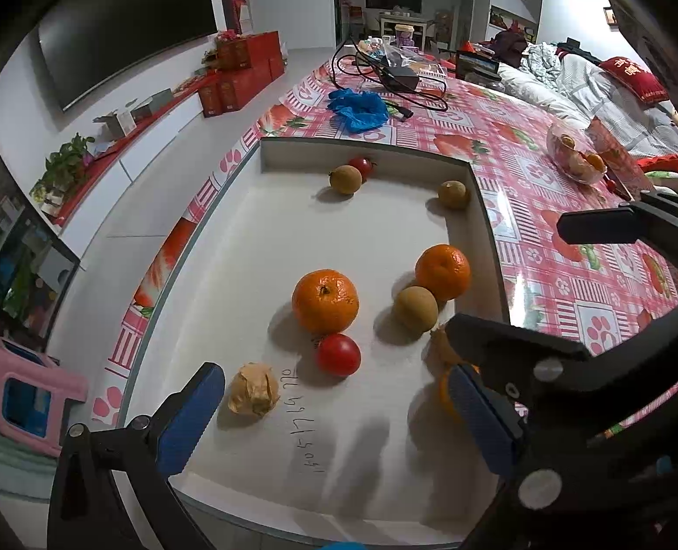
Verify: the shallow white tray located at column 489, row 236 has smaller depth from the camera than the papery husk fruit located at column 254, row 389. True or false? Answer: false
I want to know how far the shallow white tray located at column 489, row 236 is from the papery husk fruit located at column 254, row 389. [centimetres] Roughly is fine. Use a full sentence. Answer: The 3D distance between the shallow white tray located at column 489, row 236 and the papery husk fruit located at column 254, row 389 comes to 18 centimetres.
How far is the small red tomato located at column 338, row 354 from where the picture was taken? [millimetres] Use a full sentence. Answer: The camera is separated from the small red tomato located at column 338, row 354 by 135 millimetres.
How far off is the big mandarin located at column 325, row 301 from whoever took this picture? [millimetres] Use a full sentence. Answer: The big mandarin located at column 325, row 301 sits 140 millimetres from the camera.
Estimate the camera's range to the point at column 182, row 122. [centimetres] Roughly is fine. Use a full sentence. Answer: The range from the camera to the point at column 182, row 122 is 146 centimetres.
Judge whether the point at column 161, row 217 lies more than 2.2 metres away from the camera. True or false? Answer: false
